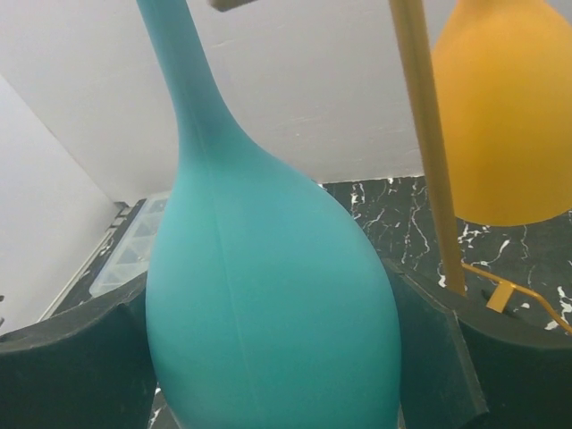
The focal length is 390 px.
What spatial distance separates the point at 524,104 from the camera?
0.161 meters

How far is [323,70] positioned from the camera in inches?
18.11

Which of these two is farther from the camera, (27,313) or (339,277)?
(27,313)

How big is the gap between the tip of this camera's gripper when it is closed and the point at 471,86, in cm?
11.6

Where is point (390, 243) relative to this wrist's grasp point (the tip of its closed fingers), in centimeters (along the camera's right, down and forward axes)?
(12.9, 1.5, 30.2)

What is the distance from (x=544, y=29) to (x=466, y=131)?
0.158 ft

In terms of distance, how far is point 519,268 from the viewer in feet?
1.221

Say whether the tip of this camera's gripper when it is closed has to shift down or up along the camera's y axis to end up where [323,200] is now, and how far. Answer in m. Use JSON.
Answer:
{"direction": "up", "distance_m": 0.022}

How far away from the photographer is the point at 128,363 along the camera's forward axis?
9.7 centimetres

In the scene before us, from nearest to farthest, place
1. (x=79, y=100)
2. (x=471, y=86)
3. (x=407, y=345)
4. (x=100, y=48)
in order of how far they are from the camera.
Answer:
(x=407, y=345) < (x=471, y=86) < (x=100, y=48) < (x=79, y=100)

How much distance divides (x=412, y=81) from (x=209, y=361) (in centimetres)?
12.0

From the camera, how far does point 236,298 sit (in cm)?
7.9

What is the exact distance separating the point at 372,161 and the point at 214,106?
47.5 cm

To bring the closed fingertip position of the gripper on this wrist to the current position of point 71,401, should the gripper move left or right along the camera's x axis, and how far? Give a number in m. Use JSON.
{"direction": "left", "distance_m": 0.033}

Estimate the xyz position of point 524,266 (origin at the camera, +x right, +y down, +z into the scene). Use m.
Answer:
(0.231, 0.051, 0.372)

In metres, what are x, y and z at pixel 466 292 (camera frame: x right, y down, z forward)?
(0.175, 0.076, 0.372)

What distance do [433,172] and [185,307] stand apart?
0.424 ft

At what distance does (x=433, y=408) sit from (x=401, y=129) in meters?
0.433

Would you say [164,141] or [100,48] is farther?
[164,141]

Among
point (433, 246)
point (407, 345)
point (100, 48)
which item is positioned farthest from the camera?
point (100, 48)

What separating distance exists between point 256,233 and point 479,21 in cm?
14.3

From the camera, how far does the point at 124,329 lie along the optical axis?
9.5 cm

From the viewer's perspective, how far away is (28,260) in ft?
2.160

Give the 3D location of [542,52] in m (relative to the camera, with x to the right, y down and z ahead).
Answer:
(0.104, -0.066, 0.156)

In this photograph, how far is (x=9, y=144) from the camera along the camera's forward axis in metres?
0.637

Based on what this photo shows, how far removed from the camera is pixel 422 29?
133mm

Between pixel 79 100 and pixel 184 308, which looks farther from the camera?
pixel 79 100
